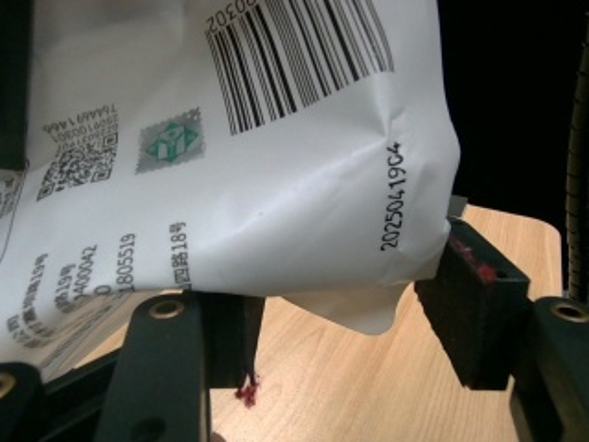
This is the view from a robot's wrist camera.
I'd like the distance from the camera to pixel (459,328). (Unit: centimetres) Digits only. 7.9
how much further back is pixel (538,288) compared to pixel (519,371)
(Unit: centimetres) Digits only. 21.4
Pixel (459,328) is how far from pixel (337,275)? (Unit: centimetres) Digits only. 2.9
